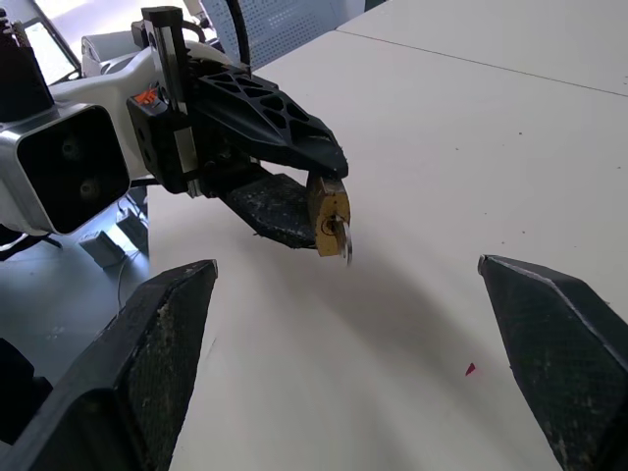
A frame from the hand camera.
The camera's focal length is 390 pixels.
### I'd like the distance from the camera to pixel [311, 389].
20.2 cm

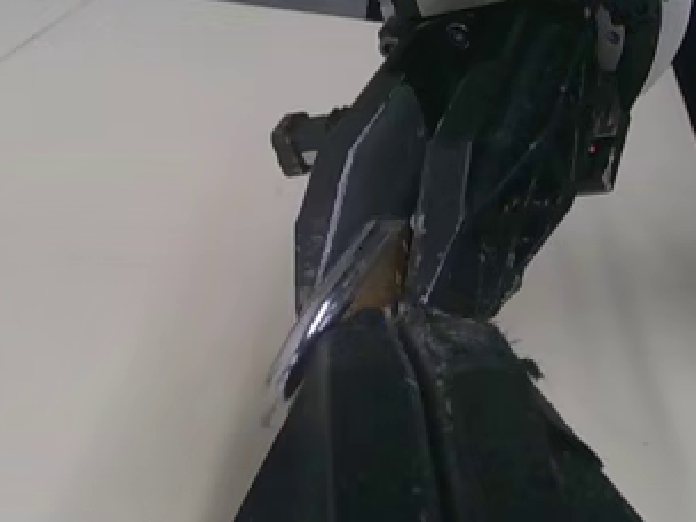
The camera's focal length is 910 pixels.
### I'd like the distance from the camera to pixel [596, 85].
15.6 cm

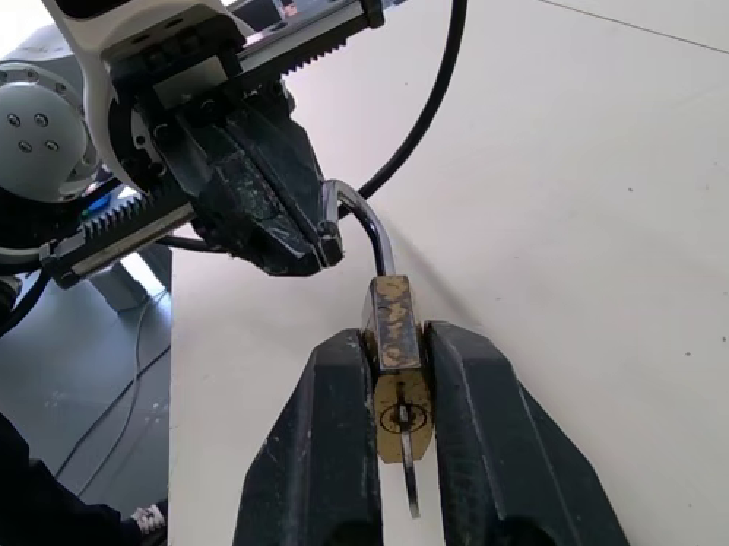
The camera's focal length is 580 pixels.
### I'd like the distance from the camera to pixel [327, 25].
17.2 cm

